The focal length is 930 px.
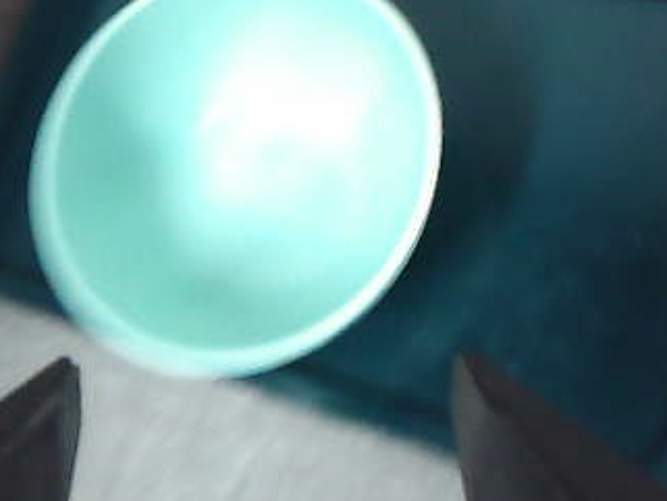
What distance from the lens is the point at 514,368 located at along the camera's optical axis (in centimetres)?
28.4

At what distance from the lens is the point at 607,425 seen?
27.4 centimetres

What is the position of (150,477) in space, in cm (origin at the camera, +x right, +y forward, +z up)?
(-5.9, 30.9, -7.3)

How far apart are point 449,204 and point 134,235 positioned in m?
0.10

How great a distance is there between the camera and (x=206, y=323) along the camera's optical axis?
27.3 cm

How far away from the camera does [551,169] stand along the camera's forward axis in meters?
0.29

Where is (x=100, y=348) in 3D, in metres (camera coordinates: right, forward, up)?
(-0.081, 0.324, -0.034)

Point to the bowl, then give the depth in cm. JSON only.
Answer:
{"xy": [233, 159], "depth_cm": 31.8}

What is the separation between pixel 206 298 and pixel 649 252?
13.1 centimetres

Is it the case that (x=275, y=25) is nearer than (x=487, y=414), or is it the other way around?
(x=487, y=414)

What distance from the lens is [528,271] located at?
0.29 metres

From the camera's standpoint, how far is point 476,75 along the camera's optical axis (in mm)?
306

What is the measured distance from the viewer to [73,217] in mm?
277

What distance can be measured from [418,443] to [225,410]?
0.06 m

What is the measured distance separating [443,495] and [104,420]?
114 mm

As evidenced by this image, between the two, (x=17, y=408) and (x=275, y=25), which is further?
(x=275, y=25)

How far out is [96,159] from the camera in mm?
289

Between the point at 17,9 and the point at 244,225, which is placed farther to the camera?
the point at 17,9
